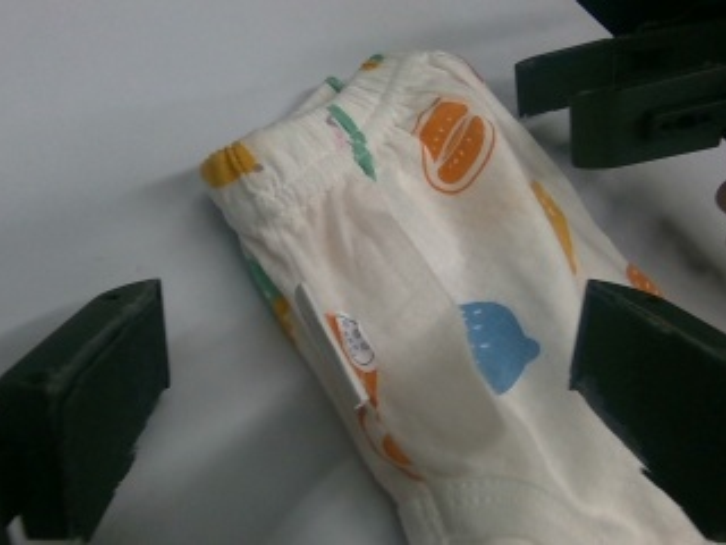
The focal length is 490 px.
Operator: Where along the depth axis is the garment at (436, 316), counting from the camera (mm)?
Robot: That's 115 mm.
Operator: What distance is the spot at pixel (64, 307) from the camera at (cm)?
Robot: That's 10.1 cm.
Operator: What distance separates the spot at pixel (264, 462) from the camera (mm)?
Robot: Around 104 mm.
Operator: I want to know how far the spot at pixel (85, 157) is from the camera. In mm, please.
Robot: About 122 mm from the camera.
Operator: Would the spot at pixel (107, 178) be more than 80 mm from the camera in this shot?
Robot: yes
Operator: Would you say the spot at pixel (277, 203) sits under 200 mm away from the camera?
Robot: yes
